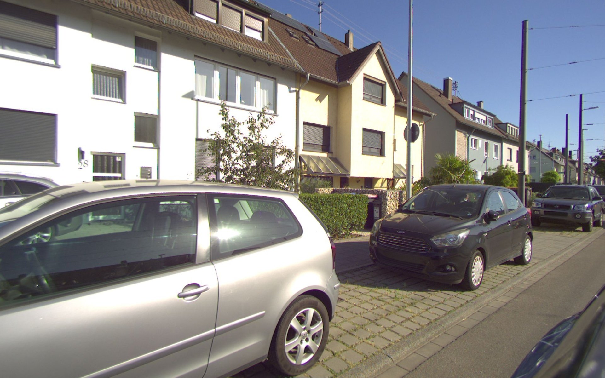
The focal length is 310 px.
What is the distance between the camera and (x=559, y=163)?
71.2 m

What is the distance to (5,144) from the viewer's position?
8312mm

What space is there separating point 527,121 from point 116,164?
19079mm

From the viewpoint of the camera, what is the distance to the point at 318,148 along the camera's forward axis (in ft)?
52.0

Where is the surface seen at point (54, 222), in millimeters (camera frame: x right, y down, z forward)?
(-1177, 171, 1507)

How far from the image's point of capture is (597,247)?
8093 millimetres

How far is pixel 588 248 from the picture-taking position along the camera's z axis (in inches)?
312

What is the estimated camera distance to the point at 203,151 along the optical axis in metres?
11.9

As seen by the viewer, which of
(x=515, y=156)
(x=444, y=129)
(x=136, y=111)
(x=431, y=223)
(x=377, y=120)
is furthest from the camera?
(x=515, y=156)

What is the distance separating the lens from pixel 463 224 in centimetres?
456

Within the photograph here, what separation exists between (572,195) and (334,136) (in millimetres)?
10643

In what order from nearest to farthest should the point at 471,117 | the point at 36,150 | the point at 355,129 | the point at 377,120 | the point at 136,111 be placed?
the point at 36,150
the point at 136,111
the point at 355,129
the point at 377,120
the point at 471,117

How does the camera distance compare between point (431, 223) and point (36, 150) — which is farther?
point (36, 150)

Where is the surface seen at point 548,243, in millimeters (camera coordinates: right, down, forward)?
(6629, 1486, 8296)

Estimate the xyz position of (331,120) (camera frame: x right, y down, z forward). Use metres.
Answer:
(1.68, -3.20, 16.08)

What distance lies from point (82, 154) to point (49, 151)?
779 millimetres

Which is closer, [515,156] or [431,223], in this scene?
[431,223]

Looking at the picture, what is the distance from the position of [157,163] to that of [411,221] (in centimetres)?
901

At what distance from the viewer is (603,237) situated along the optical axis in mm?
9647

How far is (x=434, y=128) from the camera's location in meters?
27.5

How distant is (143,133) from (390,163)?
12724 mm

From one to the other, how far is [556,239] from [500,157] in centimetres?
2827

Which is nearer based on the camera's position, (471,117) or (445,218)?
(445,218)
